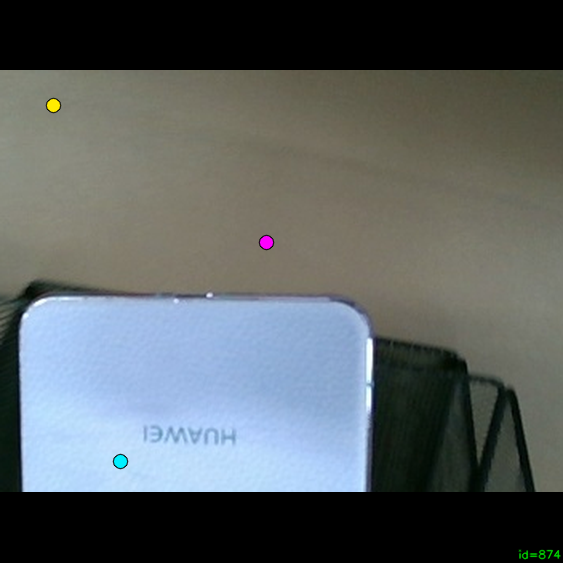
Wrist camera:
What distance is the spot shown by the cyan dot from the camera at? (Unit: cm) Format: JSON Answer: {"result_cm": 14.2}
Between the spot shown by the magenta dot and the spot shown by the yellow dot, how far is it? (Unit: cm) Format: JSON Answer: {"result_cm": 13.1}
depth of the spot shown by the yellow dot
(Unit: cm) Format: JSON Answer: {"result_cm": 32.1}
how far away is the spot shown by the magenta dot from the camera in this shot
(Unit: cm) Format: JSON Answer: {"result_cm": 33.8}
